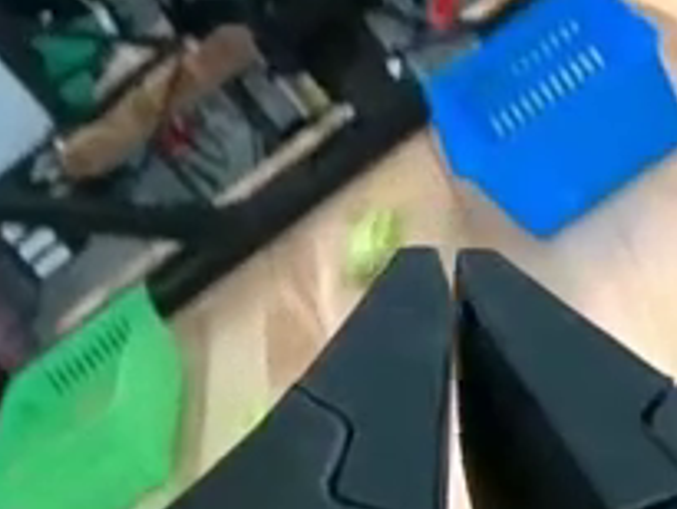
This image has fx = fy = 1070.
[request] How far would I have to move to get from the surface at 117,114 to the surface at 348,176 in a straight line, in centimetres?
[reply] Approx. 112 centimetres
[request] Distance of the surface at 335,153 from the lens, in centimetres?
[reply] Approx. 76 centimetres
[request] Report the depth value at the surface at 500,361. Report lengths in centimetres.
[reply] Approx. 9 centimetres
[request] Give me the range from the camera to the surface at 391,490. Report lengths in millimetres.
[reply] Approx. 63 millimetres
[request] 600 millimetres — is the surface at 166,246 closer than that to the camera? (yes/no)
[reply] No
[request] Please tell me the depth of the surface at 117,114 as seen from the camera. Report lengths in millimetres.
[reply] Approx. 1804 millimetres
